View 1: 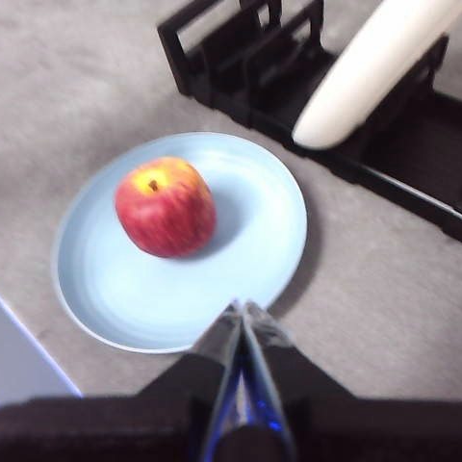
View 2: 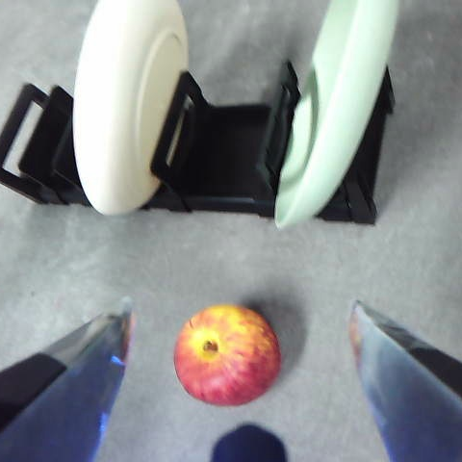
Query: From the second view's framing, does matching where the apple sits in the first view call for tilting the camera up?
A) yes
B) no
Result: B)
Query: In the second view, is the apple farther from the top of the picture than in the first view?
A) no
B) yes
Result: B)
